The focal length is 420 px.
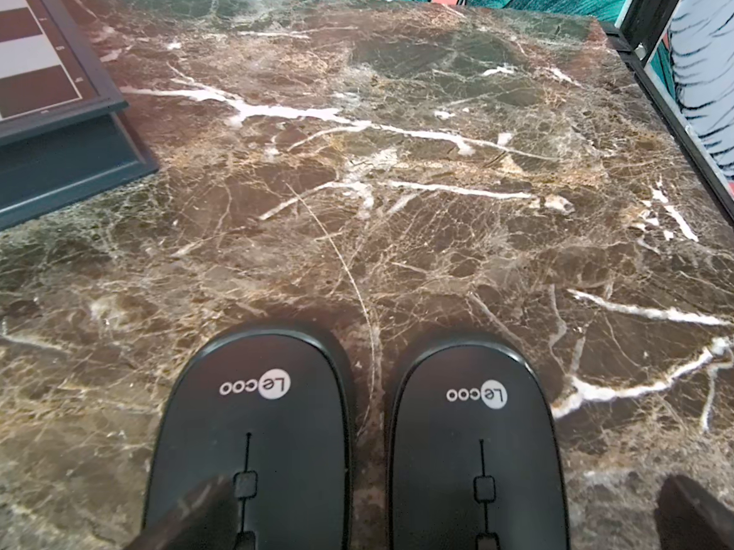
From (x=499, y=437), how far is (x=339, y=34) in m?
0.286

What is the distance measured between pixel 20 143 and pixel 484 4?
1.159 ft

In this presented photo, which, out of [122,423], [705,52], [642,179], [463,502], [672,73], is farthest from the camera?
[672,73]

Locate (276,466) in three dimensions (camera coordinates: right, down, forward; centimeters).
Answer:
(-2.4, 5.0, 12.9)

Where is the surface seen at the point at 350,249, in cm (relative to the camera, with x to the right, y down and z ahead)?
(-0.6, -1.2, 20.7)

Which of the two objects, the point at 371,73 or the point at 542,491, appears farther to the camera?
the point at 371,73

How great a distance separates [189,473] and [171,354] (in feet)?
0.201

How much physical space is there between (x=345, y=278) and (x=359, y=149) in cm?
8.4

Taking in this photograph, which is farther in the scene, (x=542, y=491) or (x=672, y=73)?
(x=672, y=73)

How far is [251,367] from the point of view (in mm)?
144

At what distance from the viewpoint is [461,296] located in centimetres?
19.3

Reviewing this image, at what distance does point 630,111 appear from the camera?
10.81 inches

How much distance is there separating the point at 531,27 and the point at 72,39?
0.308 m

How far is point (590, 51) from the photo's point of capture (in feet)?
1.035

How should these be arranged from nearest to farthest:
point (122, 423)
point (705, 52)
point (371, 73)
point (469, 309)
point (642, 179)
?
point (122, 423)
point (469, 309)
point (642, 179)
point (371, 73)
point (705, 52)

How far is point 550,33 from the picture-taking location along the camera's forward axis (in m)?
0.326

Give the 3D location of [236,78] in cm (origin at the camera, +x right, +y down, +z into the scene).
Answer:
(-7.8, -11.5, 27.7)

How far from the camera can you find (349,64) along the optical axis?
291mm

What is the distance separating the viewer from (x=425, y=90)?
27.8 cm

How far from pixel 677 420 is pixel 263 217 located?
0.205 meters

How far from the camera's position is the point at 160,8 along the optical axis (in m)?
0.316

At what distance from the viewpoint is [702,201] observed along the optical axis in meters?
0.227

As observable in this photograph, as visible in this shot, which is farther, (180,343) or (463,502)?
(180,343)
